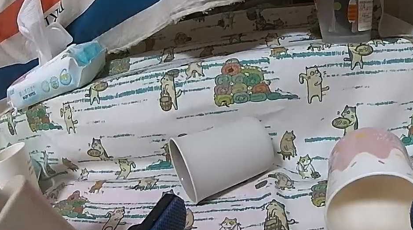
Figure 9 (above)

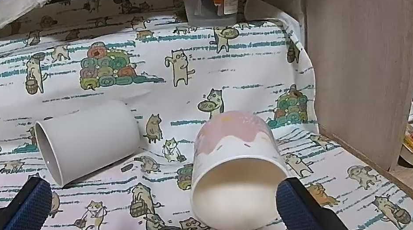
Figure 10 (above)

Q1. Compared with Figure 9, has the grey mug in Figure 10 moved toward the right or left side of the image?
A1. left

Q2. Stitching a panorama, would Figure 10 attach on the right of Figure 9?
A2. yes

